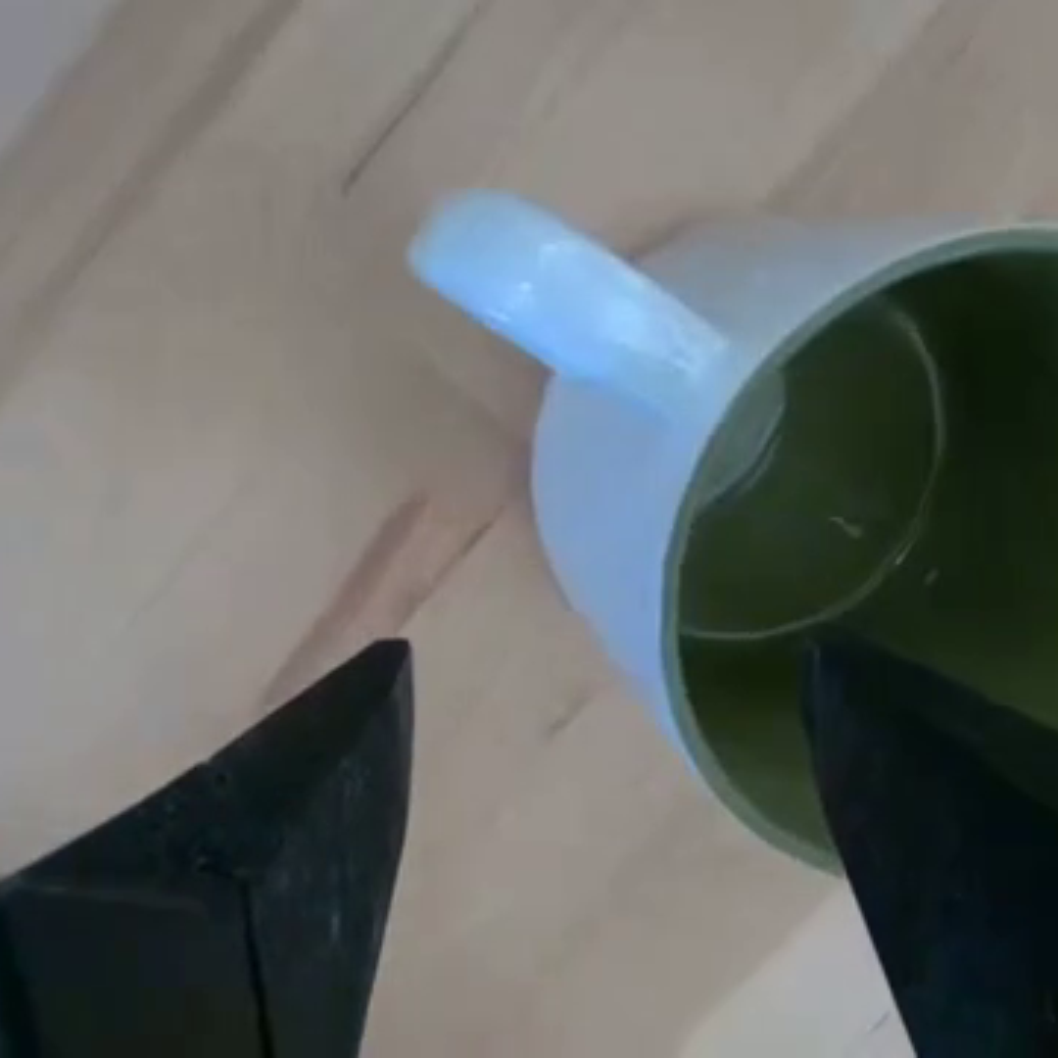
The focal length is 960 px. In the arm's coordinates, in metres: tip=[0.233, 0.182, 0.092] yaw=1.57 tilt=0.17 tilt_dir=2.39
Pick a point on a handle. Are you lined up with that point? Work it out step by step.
Handle: at (530, 277)
Spot straight below the gripper: (502, 504)
Error right in the picture ~ -0.005 m (measured in the arm's xy plane; from this camera angle, the point appears right of the landing spot)
Error up in the picture ~ 0.046 m
Picture right, in the arm's axes = (cos(yaw), sin(yaw)) = (cos(1.57), sin(1.57)) = (0.001, 1.000)
Picture up, in the arm's axes = (-sin(yaw), cos(yaw)) = (-1.000, 0.001)
Move = error right * picture right + error up * picture up = -0.005 * (0.001, 1.000) + 0.046 * (-1.000, 0.001) = (-0.046, -0.005) m
Target = tip + move = (0.233, 0.182) + (-0.046, -0.005) = (0.187, 0.177) m
Length of the move = sqrt((-0.046)**2 + (-0.005)**2) = 0.046 m
Lined up (within 0.02 m)? 0.046 >= 0.02, so no
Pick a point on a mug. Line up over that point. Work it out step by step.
Mug: at (909, 430)
Spot straight below the gripper: (502, 504)
Error right in the picture ~ 0.089 m
Error up in the picture ~ 0.015 m
Picture right, in the arm's axes = (cos(yaw), sin(yaw)) = (cos(1.57), sin(1.57)) = (0.001, 1.000)
Picture up, in the arm's axes = (-sin(yaw), cos(yaw)) = (-1.000, 0.001)
Move = error right * picture right + error up * picture up = 0.089 * (0.001, 1.000) + 0.015 * (-1.000, 0.001) = (-0.015, 0.089) m
Target = tip + move = (0.233, 0.182) + (-0.015, 0.089) = (0.218, 0.271) m
Length of the move = sqrt((-0.015)**2 + 0.089**2) = 0.090 m
Lined up before moving (within 0.02 m)? 0.090 >= 0.02, so no
